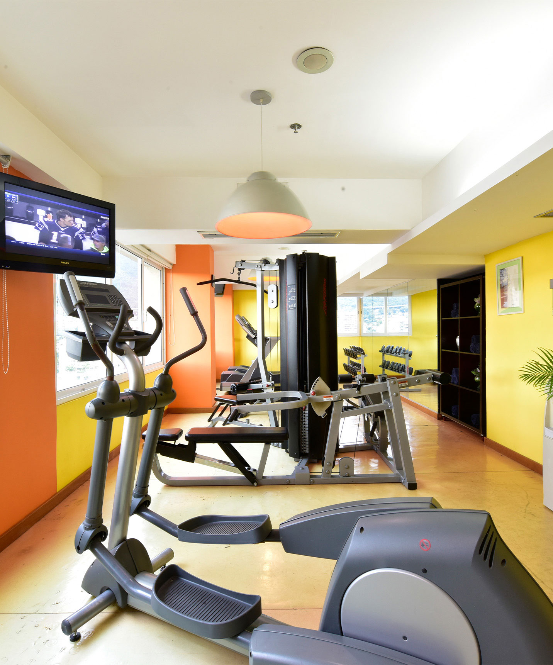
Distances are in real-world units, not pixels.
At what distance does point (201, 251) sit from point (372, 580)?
19.5ft

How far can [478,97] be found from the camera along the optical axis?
8.71 feet

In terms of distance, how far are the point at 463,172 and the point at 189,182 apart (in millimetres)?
2569

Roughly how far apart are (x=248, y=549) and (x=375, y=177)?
3.56 meters

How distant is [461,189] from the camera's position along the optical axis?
3252 millimetres

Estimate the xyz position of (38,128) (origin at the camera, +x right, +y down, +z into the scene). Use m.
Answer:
(-1.75, -1.50, 2.84)

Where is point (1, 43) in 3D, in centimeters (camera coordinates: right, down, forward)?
(-150, -158, 211)

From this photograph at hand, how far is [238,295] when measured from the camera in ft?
38.0

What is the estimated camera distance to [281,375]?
439cm

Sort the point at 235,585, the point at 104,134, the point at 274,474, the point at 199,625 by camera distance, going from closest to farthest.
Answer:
the point at 199,625 → the point at 235,585 → the point at 104,134 → the point at 274,474

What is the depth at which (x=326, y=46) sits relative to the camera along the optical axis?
215 centimetres

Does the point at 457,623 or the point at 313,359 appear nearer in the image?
the point at 457,623

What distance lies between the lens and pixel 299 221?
2.71 meters

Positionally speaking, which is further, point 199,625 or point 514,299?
point 514,299

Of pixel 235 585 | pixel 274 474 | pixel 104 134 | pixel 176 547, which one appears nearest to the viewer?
pixel 235 585

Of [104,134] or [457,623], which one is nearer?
[457,623]

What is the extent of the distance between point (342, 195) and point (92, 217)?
2.42 m

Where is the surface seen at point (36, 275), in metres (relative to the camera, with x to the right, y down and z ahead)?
(-1.80, -0.43, 2.91)

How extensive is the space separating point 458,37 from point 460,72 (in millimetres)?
325

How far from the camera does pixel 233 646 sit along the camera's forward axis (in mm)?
1496

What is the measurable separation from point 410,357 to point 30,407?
18.8 feet

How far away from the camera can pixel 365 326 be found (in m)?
9.48

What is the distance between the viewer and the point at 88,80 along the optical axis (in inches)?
96.6
